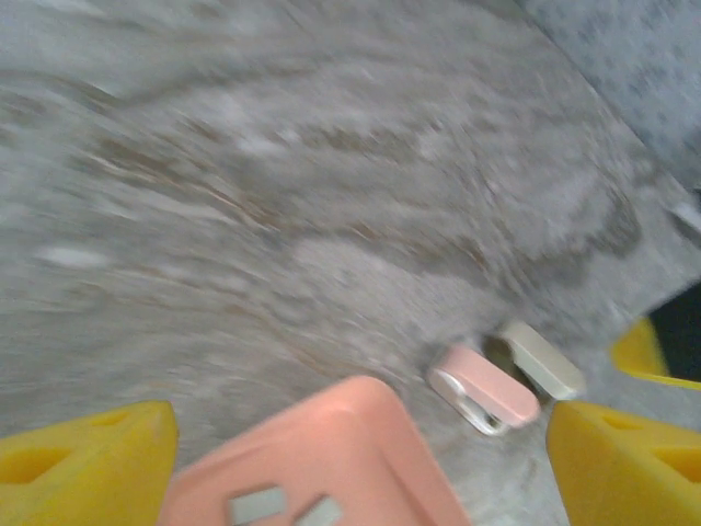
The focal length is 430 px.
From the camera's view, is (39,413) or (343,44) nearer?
(39,413)

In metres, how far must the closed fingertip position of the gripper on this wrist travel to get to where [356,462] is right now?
0.179

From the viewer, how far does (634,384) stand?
0.362 metres

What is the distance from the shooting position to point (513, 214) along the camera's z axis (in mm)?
414

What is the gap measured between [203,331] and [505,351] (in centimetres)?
20.9

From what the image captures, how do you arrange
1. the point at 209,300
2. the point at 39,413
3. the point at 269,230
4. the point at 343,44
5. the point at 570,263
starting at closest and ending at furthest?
the point at 39,413 → the point at 209,300 → the point at 269,230 → the point at 570,263 → the point at 343,44

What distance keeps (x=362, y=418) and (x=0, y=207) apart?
0.824 feet

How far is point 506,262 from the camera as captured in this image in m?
0.379

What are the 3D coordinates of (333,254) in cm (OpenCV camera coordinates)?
(-1.7, -0.7, 31.9)

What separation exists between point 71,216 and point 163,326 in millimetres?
93

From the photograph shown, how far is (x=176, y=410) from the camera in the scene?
235 millimetres

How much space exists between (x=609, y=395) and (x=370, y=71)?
374 mm

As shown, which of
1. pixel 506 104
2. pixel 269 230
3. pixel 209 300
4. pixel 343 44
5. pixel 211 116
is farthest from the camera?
pixel 506 104

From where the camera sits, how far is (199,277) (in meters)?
0.276

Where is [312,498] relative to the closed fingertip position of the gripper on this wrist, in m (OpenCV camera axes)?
(-0.025, 0.094, 0.142)

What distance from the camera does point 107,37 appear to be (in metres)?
0.346

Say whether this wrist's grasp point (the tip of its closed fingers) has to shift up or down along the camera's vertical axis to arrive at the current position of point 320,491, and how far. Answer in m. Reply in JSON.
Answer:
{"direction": "down", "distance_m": 0.092}

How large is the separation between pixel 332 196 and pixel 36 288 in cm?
20.5

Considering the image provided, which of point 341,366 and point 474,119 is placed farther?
point 474,119

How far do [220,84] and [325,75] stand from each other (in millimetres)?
107

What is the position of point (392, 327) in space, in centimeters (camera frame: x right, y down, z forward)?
(2.6, 4.5, 30.7)

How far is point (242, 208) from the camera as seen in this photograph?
31.1 cm

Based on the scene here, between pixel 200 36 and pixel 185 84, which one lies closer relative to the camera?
pixel 185 84

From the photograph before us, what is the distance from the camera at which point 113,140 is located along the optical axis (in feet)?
0.990

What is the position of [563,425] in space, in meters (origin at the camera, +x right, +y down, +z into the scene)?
(0.042, 0.033, 0.086)

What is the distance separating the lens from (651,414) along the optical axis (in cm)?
35.2

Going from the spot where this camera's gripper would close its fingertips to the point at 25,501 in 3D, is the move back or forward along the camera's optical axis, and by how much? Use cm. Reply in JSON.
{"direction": "back", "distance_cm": 3.7}
